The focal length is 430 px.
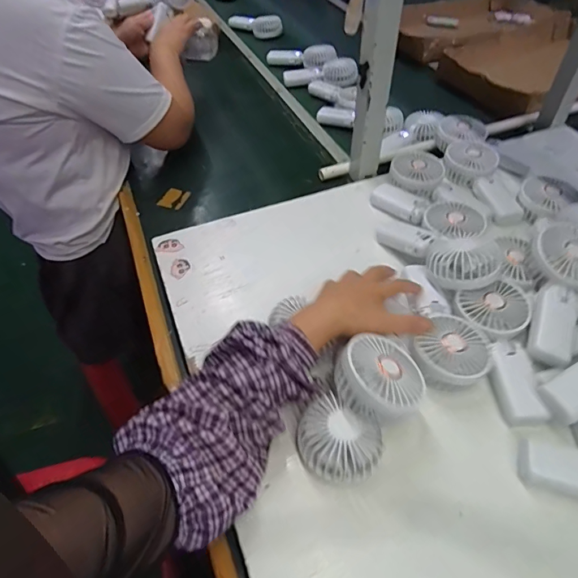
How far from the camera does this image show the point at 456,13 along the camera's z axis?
1.49 metres

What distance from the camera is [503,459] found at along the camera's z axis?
437 mm

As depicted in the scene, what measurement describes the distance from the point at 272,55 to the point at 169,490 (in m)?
1.20

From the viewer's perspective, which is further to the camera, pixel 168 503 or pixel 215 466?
pixel 215 466

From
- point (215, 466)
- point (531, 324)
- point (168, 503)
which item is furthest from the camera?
point (531, 324)

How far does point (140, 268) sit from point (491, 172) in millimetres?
602

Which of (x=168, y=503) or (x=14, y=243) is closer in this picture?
(x=168, y=503)

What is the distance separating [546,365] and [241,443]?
1.169 feet

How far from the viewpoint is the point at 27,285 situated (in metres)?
1.86

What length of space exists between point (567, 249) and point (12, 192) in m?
0.88

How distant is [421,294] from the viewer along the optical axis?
1.784ft

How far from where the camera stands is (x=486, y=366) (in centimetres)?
46.3

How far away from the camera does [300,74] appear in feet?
3.66

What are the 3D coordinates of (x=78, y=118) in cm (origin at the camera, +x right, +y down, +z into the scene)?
(-35.3, -28.7, 72.0)

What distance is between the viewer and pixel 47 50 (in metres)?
0.61

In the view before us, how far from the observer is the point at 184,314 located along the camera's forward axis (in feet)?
1.87

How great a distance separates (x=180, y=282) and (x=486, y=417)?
42.3 cm

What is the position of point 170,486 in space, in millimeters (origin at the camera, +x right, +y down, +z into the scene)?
(-92, 154, 334)

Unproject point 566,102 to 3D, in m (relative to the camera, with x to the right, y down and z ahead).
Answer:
(0.563, -0.379, 0.869)

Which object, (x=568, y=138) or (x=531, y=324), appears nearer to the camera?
(x=531, y=324)

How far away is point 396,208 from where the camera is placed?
68.2 cm

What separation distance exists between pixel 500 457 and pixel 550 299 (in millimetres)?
193

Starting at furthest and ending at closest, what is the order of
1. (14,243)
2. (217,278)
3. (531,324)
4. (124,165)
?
1. (14,243)
2. (124,165)
3. (217,278)
4. (531,324)
